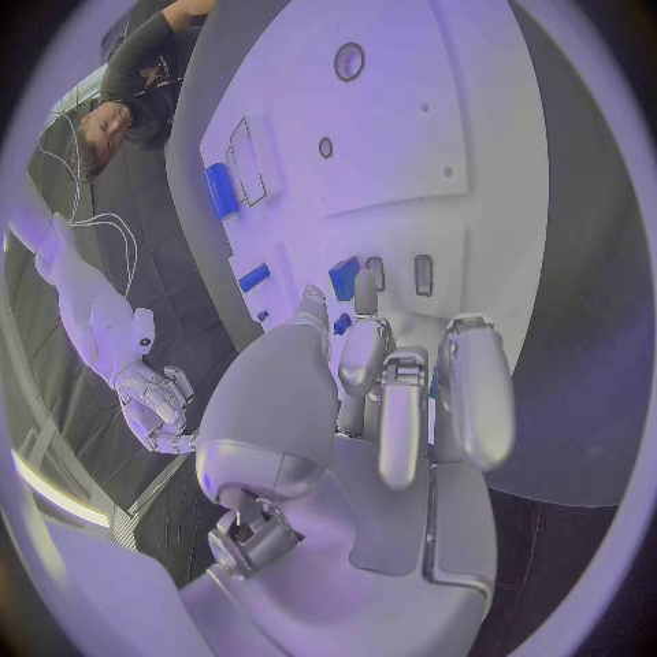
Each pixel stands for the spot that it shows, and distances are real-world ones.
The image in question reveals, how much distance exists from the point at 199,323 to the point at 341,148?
116.6 cm

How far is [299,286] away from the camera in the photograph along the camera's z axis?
0.706 ft

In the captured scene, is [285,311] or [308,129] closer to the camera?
[308,129]

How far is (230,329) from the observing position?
576mm

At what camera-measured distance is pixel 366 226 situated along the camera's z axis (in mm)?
127

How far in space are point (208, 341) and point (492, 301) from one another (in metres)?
1.286

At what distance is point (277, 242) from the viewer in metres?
0.197

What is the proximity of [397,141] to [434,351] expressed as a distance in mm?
129

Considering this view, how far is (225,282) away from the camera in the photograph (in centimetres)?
40.4

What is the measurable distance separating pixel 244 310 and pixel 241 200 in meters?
0.244

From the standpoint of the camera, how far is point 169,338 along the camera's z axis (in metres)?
0.790

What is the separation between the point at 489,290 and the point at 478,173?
59mm

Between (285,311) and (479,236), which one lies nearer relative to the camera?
(479,236)

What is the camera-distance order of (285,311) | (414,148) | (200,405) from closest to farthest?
(414,148)
(285,311)
(200,405)

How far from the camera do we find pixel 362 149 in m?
0.096

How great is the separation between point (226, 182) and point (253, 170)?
79 mm

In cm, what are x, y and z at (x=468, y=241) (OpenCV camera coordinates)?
(8.4, -4.4, 9.0)

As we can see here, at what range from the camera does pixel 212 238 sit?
339mm

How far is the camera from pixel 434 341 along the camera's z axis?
140mm

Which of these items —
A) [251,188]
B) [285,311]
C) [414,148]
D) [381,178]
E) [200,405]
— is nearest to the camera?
[414,148]

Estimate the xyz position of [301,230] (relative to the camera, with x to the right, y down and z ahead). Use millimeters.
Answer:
(-29, -79, 169)

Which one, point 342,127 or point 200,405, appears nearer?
point 342,127

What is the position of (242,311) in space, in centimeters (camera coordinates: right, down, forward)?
(-21.0, -3.8, 40.8)
